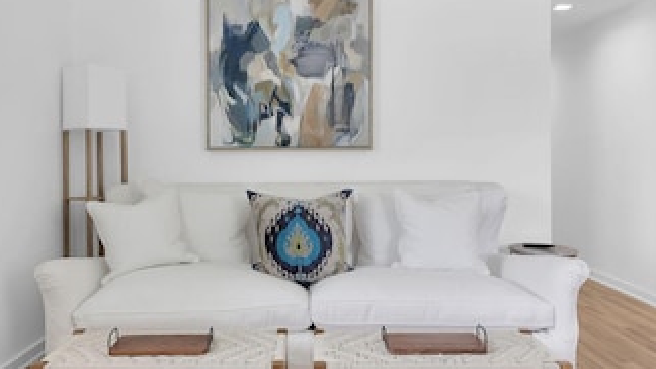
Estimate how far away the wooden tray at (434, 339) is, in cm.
201.2
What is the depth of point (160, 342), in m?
2.029
